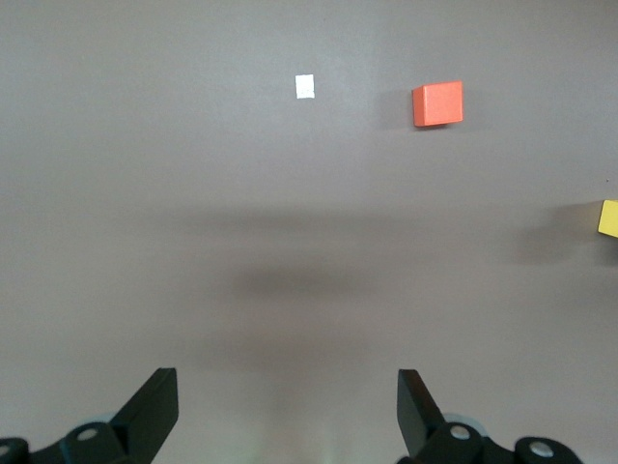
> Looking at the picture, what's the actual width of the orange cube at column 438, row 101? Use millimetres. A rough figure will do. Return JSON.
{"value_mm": 61}
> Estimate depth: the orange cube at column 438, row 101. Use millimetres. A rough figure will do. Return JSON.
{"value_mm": 467}
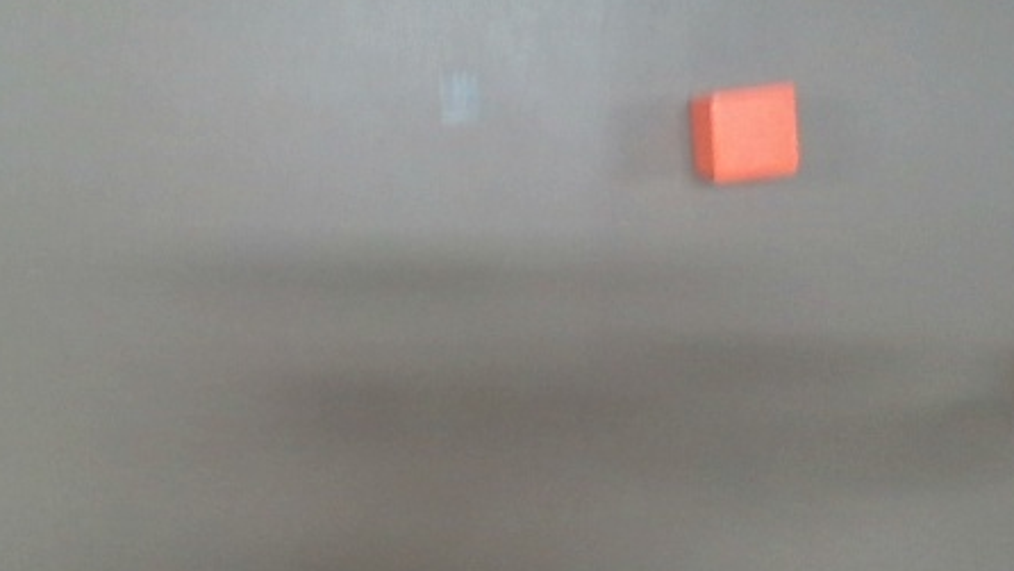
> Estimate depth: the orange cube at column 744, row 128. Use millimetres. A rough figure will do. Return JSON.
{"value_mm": 514}
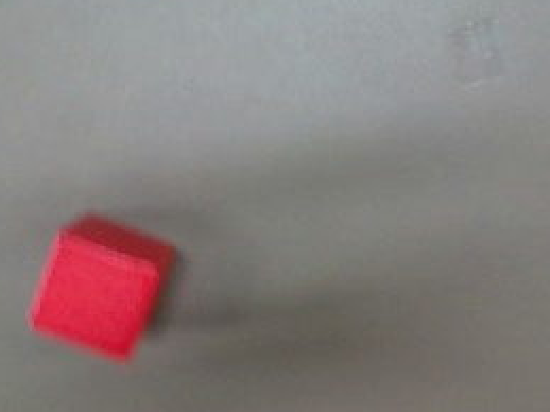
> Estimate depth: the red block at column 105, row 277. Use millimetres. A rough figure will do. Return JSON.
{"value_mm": 377}
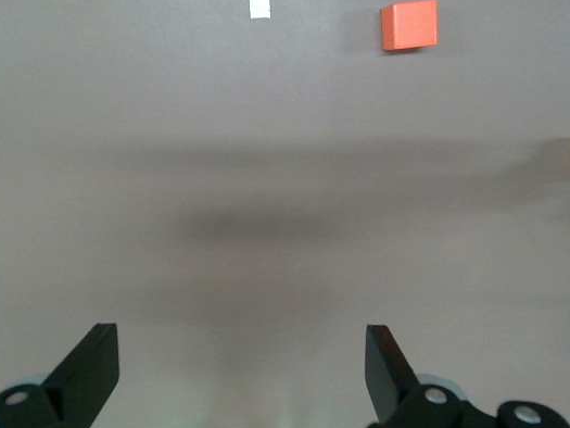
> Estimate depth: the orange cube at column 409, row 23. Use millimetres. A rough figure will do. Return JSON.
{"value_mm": 467}
